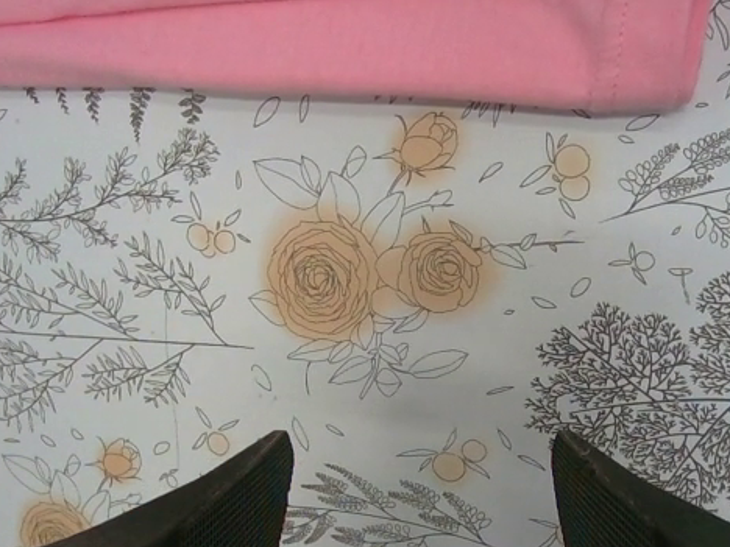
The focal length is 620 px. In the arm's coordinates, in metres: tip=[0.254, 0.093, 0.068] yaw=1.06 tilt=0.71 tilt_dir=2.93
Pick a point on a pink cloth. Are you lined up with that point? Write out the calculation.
Pink cloth: pixel (598, 47)
Where the gripper would land if lowered straight down: (465, 389)
Error right in the picture ~ 0.037 m
Error up in the picture ~ 0.100 m
Picture right, in the arm's axes = (cos(yaw), sin(yaw)) = (cos(1.06), sin(1.06)) = (0.489, 0.872)
Picture up, in the arm's axes = (-sin(yaw), cos(yaw)) = (-0.872, 0.489)
Move = error right * picture right + error up * picture up = 0.037 * (0.489, 0.872) + 0.100 * (-0.872, 0.489) = (-0.069, 0.081) m
Target = tip + move = (0.254, 0.093) + (-0.069, 0.081) = (0.185, 0.174) m
Length of the move = sqrt((-0.069)**2 + 0.081**2) = 0.106 m
Lined up (within 0.02 m)? 0.106 >= 0.02, so no
